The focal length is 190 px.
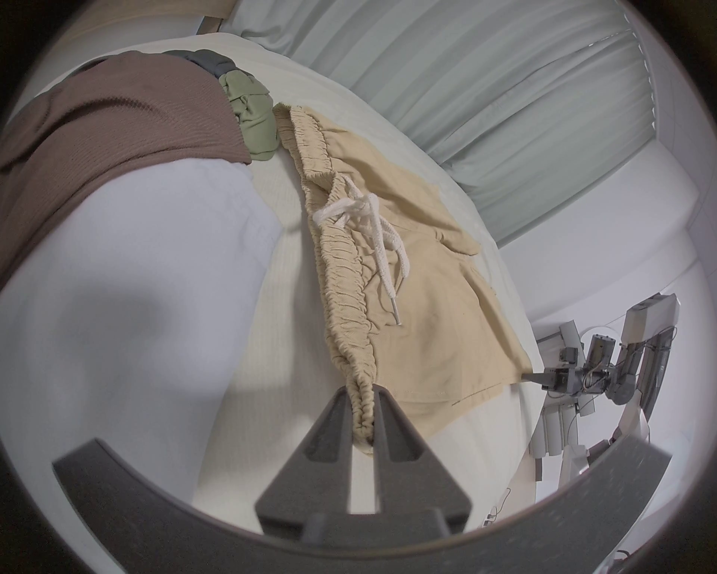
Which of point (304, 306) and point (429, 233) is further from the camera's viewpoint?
point (429, 233)

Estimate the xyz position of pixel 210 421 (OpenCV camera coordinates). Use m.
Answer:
(-0.066, 0.059, 0.061)

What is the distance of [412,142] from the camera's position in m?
1.031

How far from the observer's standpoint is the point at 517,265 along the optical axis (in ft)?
5.427

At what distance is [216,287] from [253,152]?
14.5cm

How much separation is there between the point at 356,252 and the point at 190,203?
10.3 centimetres

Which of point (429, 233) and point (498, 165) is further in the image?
point (498, 165)

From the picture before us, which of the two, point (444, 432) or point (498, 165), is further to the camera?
point (498, 165)

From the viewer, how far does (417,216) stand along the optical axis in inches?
9.51

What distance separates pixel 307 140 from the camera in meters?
0.149

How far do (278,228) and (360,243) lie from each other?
6.0cm

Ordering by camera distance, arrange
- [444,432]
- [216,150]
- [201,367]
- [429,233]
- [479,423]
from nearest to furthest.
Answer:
1. [201,367]
2. [216,150]
3. [444,432]
4. [479,423]
5. [429,233]

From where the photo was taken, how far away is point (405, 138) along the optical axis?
2.762 feet

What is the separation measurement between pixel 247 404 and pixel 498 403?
0.336 m

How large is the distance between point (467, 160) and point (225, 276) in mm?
1559

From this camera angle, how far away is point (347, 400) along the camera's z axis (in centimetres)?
7.5

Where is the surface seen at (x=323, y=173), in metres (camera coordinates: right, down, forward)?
(-0.029, -0.094, 0.145)

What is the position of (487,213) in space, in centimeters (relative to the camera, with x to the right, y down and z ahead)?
(117.4, -67.8, 148.7)

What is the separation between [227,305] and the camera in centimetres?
8.2

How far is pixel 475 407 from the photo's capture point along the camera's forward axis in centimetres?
19.2

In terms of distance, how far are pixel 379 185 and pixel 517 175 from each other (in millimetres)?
1712

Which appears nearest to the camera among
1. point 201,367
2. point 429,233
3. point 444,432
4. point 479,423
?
point 201,367

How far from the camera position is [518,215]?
4.754ft
